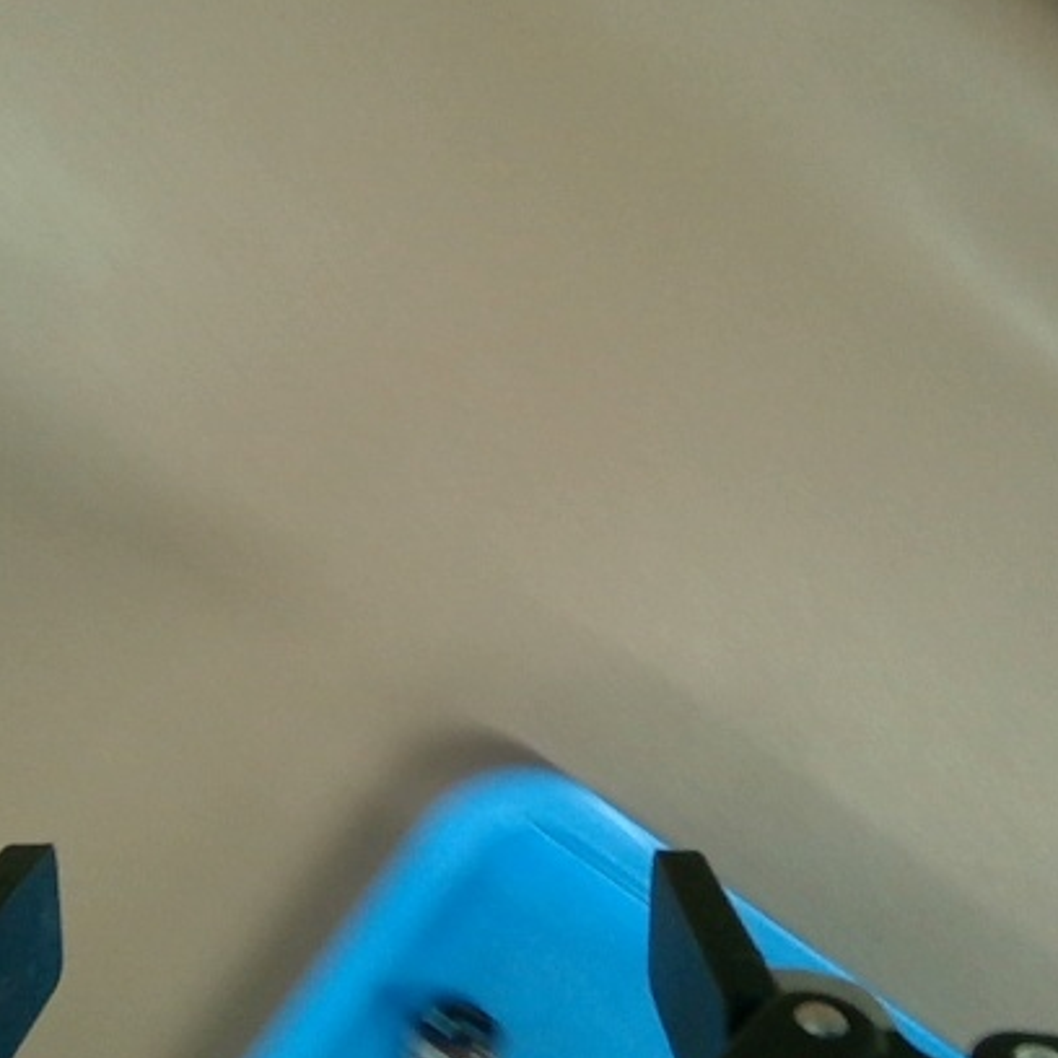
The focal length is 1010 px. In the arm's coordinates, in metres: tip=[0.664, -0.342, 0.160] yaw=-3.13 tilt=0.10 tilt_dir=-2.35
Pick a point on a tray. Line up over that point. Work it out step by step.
Tray: at (605, 932)
Where the gripper would land: (351, 706)
Error right in the image ~ 0.083 m
Error up in the image ~ -0.078 m
Image right, in the arm's axes = (cos(yaw), sin(yaw)) = (cos(-3.13), sin(-3.13)) = (-1.000, -0.012)
Image up, in the arm's axes = (-sin(yaw), cos(yaw)) = (0.012, -1.000)
Move = error right * image right + error up * image up = 0.083 * (-1.000, -0.012) + (-0.078) * (0.012, -1.000) = (-0.084, 0.077) m
Goal = tip + move = (0.664, -0.342) + (-0.084, 0.077) = (0.580, -0.265) m
Distance to move = sqrt((-0.084)**2 + 0.077**2) = 0.114 m
Already lined up (within 0.02 m)? 0.114 >= 0.02, so no
